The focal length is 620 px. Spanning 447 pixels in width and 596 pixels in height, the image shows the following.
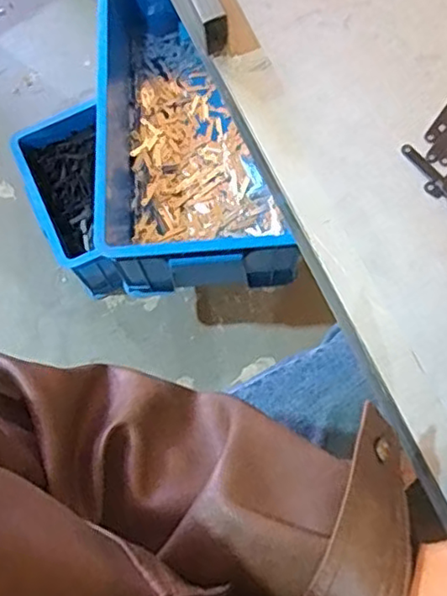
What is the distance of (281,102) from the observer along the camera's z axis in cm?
44.7

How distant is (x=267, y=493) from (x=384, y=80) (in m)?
0.303

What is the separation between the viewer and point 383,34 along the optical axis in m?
0.457

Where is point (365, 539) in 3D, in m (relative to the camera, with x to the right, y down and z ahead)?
(0.064, 0.106, 0.293)

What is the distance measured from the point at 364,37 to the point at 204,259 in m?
0.449

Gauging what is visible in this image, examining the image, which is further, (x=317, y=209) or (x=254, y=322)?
(x=254, y=322)

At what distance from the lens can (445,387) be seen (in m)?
0.383

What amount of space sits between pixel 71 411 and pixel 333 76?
30.1 cm

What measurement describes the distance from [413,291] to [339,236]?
59 millimetres

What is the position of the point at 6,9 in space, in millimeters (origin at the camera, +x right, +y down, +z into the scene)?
(-556, -736, 1504)

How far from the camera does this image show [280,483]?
32.3cm

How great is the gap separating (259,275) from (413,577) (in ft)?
2.338

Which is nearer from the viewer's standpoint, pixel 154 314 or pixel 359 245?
pixel 359 245

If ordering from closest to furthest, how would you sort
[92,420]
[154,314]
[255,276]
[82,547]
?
[82,547] → [92,420] → [255,276] → [154,314]

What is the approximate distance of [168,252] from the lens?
2.766 feet

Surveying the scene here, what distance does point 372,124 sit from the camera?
0.437m

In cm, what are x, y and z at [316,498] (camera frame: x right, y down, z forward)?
(4.6, 9.7, 32.1)

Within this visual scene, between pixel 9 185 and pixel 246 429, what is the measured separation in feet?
3.788

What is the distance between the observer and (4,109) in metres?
1.414

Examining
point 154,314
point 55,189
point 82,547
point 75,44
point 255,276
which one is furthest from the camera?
point 75,44

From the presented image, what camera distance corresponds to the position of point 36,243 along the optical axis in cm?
125.7

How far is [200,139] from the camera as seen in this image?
1.110 meters

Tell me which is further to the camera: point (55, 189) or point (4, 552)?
point (55, 189)
